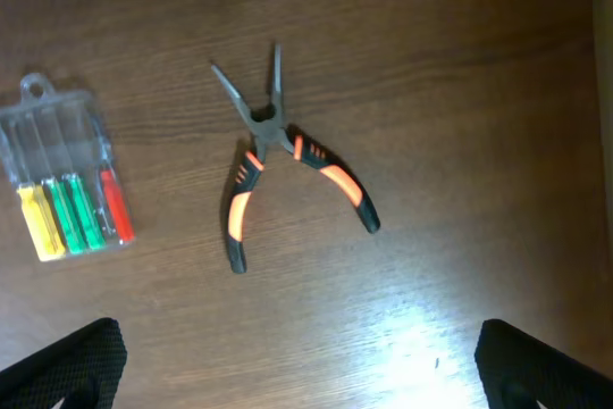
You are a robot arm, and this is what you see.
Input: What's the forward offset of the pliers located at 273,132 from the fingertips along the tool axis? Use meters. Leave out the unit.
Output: 0.189
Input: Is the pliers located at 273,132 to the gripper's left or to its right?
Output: left
